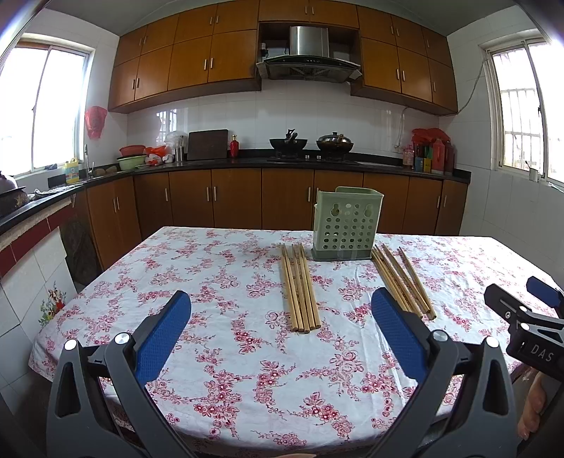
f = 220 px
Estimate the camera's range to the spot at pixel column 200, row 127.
roughly 194.2 cm
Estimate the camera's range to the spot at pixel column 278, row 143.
roughly 164.9 cm
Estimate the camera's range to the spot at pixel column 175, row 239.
roughly 51.3 cm
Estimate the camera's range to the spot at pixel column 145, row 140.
roughly 198.2 cm
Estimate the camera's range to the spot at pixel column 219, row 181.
roughly 155.3 cm
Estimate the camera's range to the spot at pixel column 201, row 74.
roughly 143.3 cm
